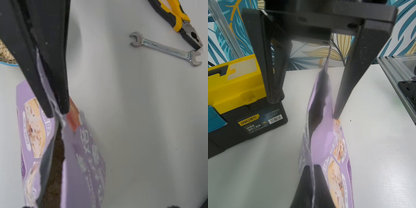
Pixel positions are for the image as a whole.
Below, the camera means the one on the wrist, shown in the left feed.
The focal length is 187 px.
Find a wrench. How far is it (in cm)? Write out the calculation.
Pixel: (164, 47)
Edge pixels: (133, 39), (196, 58)
Size in pixels = √((196 − 133)² + (58 − 39)²) = 66 px
Physical size ≈ 12.9 cm
Depth = focal length × physical size / size in pixels = 187 × 12.9 / 66 = 36.6 cm
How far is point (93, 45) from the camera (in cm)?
33.6
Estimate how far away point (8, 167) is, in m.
0.28
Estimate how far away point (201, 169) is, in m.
0.33
